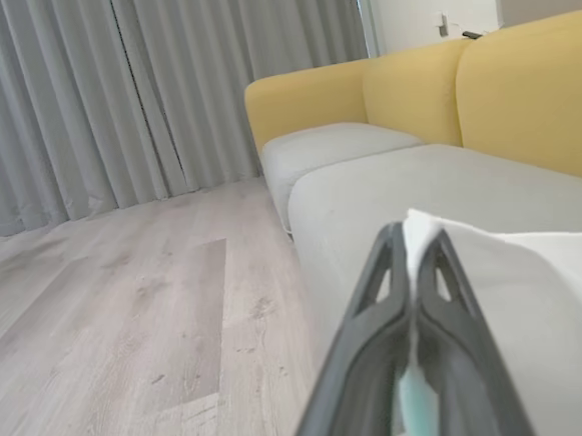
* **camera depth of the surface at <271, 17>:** 3.364m
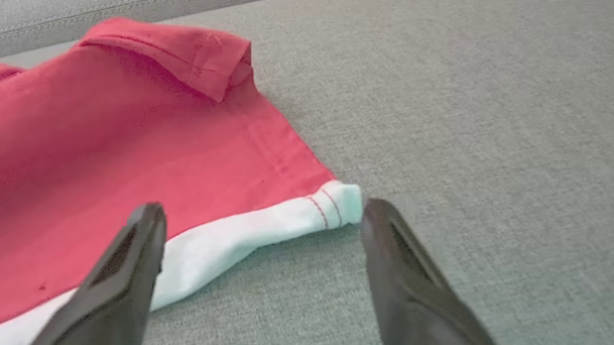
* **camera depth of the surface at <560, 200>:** 0.188m
